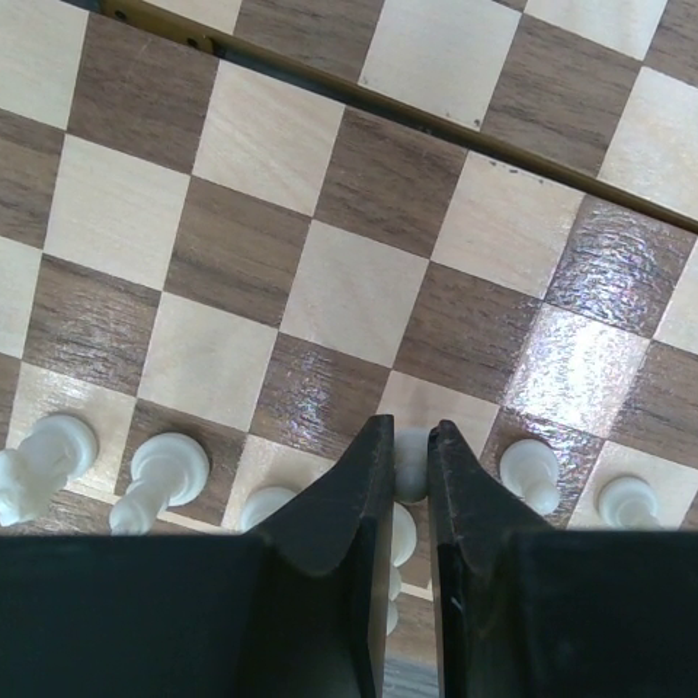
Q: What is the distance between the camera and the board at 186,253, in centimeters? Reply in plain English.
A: The estimated depth of the board at 186,253 from the camera is 15.6 centimeters.
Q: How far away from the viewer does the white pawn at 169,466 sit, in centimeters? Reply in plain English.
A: From where the picture was taken, the white pawn at 169,466 is about 16.2 centimeters away.
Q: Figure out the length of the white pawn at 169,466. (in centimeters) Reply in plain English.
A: Lengthwise, the white pawn at 169,466 comes in at around 2.8 centimeters.
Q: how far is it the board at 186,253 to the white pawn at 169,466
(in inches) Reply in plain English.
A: Straight-line distance, the board at 186,253 to the white pawn at 169,466: 2.2 inches.
